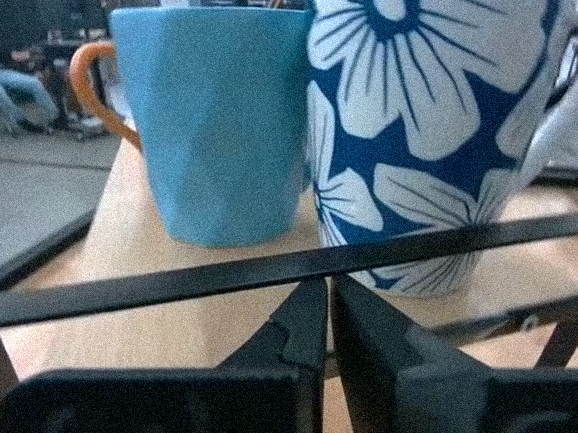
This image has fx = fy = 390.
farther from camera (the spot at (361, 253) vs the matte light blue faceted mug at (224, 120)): The matte light blue faceted mug at (224, 120).
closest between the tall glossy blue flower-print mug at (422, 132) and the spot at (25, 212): The tall glossy blue flower-print mug at (422, 132).
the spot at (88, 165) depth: 2.99m.
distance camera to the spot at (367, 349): 0.07m.
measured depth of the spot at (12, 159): 3.16m.
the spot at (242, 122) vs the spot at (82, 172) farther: The spot at (82, 172).
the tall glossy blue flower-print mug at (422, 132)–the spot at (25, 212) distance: 2.77m.
